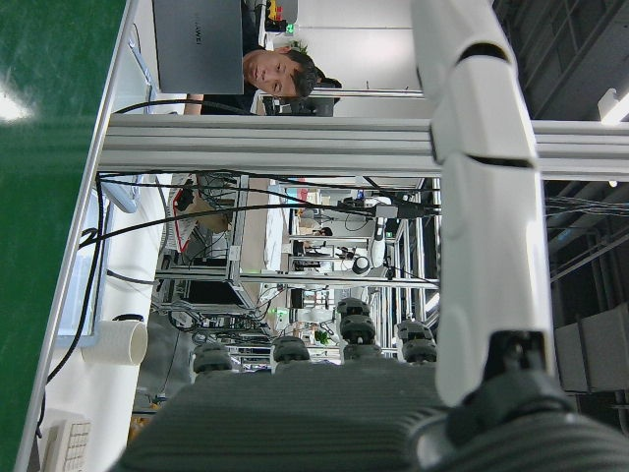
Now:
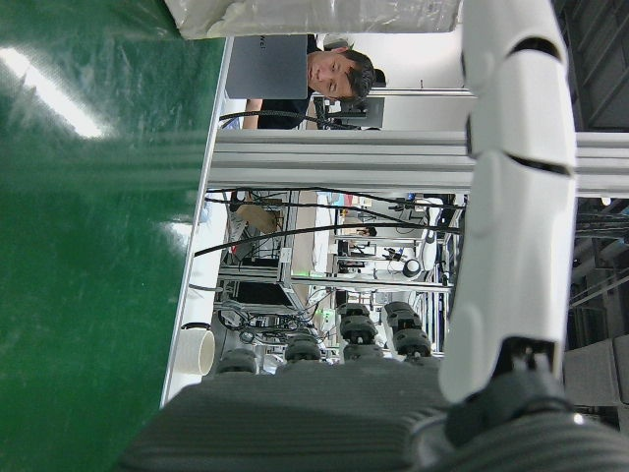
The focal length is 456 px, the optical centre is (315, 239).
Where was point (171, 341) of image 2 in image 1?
[53, 302]
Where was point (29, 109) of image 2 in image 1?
out of view
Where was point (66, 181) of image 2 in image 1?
out of view
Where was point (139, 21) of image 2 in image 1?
out of view
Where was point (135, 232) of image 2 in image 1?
[2, 190]
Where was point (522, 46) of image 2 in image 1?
moved
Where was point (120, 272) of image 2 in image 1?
out of view
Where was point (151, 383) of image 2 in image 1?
[27, 337]
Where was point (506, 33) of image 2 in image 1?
moved
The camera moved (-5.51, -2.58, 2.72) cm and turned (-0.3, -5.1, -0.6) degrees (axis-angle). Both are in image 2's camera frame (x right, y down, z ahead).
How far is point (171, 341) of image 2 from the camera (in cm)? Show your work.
Same point in image 1: (53, 302)
Lens distortion: small
With the camera's turn undone = (53, 302) rotated by (0.3, 5.1, 0.6) degrees = (104, 294)
Parallax in x = 104 - 171 = -67 px
Pixels from centre = 104 - 315 = -211 px
Depth = (focal length * move right - pixels from centre * move ahead) / parallax = (456 * (-5.51) - (-211) * 2.72) / (-67) = (-2512.56 - (-573.92)) / (-67) = -1938.64 / (-67) = 28.9 cm
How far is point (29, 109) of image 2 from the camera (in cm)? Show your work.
Same point in image 1: out of view, so can't triangulate
Estimated depth ≈ 15.8 cm
